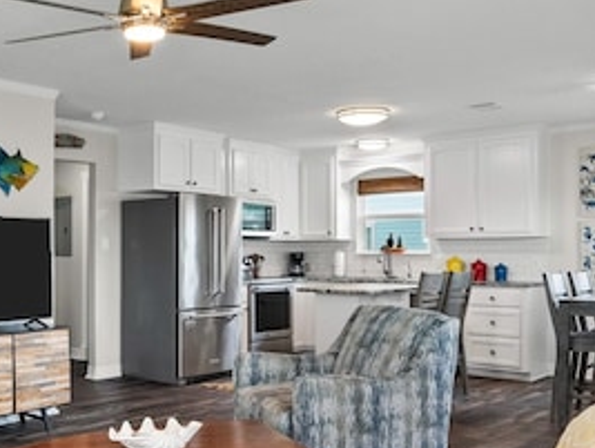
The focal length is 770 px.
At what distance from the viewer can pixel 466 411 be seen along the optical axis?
587 cm

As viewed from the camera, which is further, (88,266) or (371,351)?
(88,266)

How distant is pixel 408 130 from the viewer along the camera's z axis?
7703 millimetres

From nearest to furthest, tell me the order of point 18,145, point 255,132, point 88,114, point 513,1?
point 513,1, point 18,145, point 88,114, point 255,132

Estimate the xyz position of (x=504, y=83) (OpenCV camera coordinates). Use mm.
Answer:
(1383, -956, 5720)

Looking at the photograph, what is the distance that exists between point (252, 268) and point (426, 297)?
2386mm

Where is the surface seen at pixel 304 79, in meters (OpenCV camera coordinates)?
(0.02, -0.97, 5.33)

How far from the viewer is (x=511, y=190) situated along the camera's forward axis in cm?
770

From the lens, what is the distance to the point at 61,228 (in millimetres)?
7439

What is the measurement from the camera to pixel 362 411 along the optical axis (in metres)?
3.51

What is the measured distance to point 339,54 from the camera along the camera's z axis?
4736mm

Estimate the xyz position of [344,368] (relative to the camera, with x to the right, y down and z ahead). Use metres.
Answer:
(0.23, 0.76, 4.09)

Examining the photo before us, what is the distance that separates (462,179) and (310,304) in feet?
6.52

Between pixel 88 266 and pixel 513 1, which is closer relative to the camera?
pixel 513 1

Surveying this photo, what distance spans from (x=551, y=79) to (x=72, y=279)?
452 cm

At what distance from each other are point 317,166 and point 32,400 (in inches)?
190

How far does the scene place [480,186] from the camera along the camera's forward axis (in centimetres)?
790

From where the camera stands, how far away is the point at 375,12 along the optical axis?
156 inches

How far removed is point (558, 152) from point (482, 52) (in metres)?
3.20

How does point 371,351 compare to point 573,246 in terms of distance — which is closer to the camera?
point 371,351

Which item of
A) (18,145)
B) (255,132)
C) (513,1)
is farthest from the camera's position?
(255,132)

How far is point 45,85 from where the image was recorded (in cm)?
518

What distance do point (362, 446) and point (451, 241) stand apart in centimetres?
505
